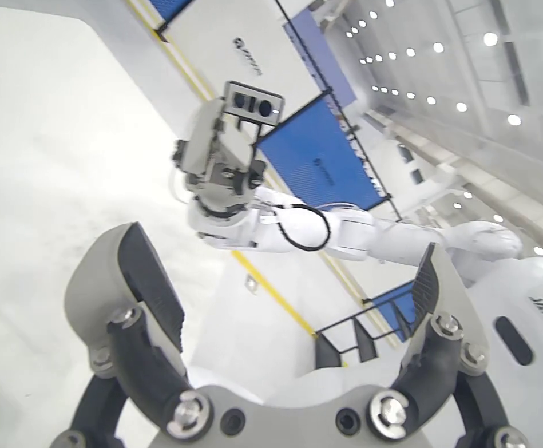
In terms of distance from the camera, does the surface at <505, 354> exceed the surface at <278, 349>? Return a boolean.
False
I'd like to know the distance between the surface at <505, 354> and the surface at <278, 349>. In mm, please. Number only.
1691
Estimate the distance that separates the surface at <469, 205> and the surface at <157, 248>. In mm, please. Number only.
6525
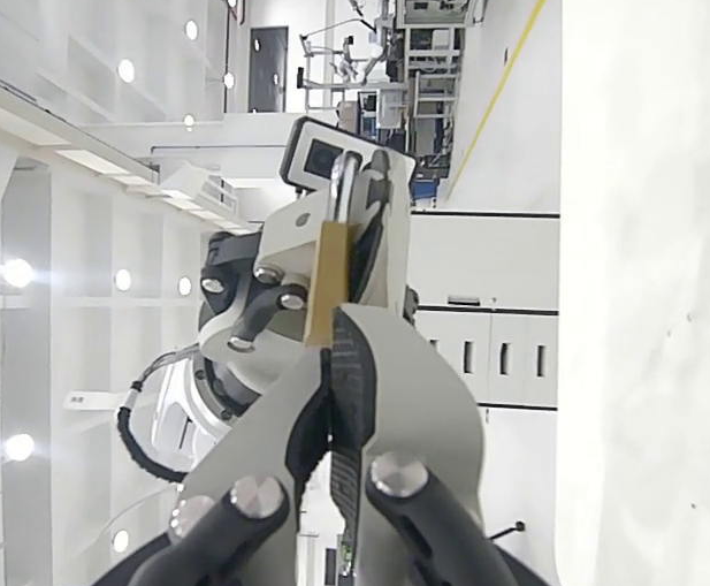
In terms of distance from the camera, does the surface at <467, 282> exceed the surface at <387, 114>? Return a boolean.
False
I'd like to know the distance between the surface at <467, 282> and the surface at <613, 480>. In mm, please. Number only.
1934
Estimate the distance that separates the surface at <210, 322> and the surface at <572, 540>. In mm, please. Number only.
420
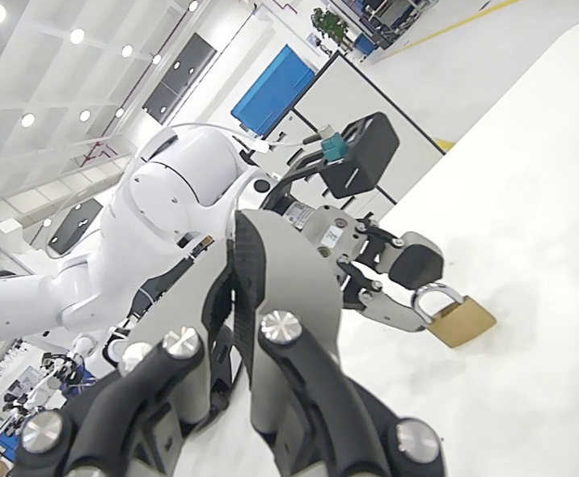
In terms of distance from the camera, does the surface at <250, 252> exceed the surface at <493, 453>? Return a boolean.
False
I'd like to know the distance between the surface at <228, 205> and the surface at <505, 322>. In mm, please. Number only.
239
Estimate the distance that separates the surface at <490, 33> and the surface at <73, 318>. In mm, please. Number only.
3772
